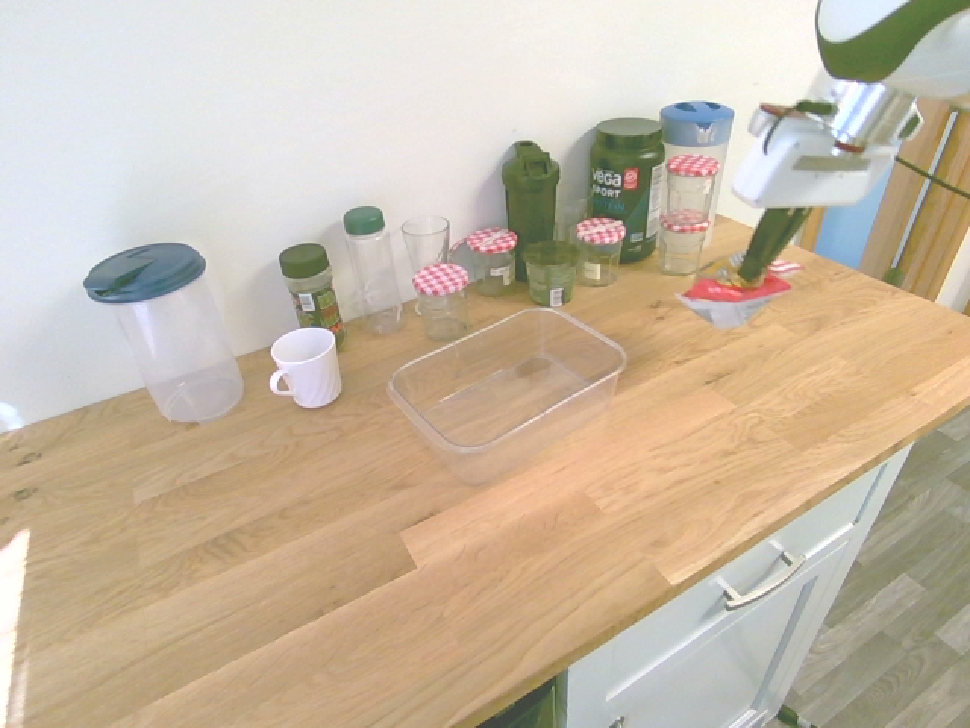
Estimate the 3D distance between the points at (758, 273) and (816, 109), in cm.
18.2
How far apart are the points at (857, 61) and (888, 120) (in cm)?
14.7
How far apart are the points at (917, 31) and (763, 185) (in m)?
0.173
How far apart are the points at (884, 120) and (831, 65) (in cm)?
12.9
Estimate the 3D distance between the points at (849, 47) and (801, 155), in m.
0.140
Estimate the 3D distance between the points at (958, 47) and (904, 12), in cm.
5.6
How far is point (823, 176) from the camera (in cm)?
59.1
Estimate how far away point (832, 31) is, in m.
0.429
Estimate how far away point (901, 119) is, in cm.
54.7
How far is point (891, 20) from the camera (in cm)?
39.4
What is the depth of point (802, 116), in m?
0.537
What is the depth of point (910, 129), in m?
0.584
